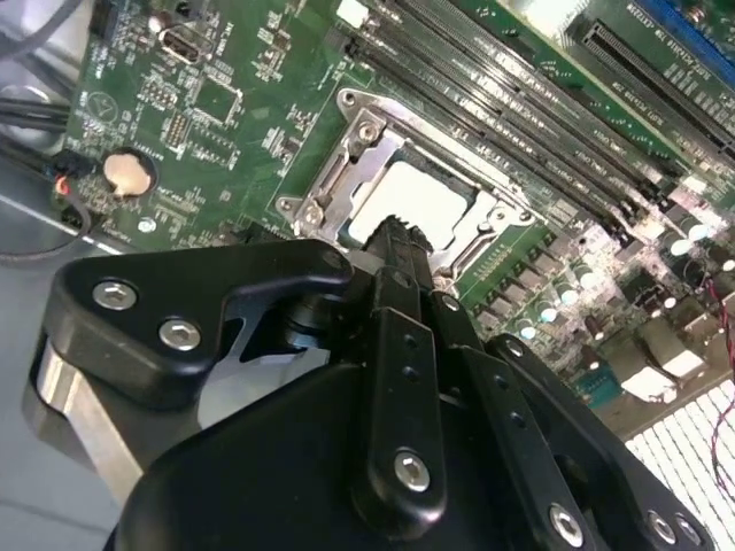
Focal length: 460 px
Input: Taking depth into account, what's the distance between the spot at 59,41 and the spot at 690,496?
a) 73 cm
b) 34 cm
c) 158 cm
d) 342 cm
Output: b)
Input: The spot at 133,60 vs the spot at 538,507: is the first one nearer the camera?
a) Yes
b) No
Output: b)
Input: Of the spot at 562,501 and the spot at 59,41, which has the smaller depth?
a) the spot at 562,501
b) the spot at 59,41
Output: a)
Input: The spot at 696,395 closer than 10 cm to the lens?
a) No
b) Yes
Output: a)
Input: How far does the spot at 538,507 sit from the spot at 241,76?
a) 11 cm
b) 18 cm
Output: b)
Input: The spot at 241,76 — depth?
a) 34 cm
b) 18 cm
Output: b)
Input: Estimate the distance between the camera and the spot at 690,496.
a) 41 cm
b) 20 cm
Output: b)
